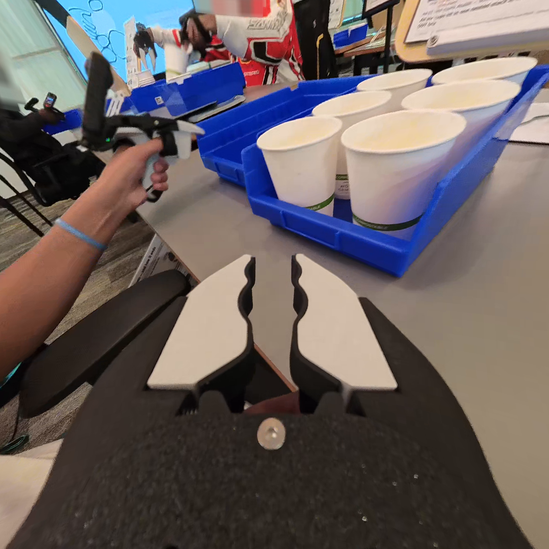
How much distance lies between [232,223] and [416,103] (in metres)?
0.263

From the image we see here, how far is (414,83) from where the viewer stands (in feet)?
0.927

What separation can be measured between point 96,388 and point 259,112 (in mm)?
589

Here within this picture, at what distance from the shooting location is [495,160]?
0.930 ft

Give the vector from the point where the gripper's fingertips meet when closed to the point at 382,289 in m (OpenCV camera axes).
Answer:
(0.103, 0.024, 0.075)

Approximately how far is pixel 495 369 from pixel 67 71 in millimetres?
5376

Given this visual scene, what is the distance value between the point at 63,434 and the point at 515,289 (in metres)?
1.447

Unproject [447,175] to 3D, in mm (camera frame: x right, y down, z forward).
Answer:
(112, -64, 148)

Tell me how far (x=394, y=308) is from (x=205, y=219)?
311 millimetres

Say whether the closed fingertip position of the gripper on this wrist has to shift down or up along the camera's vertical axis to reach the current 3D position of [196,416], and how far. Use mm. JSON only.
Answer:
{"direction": "down", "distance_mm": 42}

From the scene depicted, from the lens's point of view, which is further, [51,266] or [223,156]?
[223,156]

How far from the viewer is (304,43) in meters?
1.258

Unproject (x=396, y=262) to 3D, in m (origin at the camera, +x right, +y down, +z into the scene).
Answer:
(0.101, -0.010, 0.191)

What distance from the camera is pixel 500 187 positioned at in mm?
286

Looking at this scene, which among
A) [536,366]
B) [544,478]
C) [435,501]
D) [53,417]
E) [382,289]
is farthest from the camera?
[53,417]

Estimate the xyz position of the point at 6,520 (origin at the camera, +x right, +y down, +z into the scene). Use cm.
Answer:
(-18.1, 16.6, 15.5)

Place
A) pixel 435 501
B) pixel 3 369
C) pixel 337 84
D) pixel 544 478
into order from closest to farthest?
pixel 435 501
pixel 544 478
pixel 3 369
pixel 337 84

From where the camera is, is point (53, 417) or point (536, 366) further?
point (53, 417)

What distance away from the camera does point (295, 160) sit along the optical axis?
0.225m

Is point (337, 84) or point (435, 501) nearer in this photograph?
point (435, 501)

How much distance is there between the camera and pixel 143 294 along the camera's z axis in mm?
339

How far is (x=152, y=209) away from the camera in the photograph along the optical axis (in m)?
0.461

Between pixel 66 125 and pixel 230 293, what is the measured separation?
8.274 ft

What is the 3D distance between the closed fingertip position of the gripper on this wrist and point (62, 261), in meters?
0.354

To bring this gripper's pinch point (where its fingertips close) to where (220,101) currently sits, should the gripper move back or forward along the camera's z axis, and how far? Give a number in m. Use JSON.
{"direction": "forward", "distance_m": 0.753}

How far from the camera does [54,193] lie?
67.83 inches

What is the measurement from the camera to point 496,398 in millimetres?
145
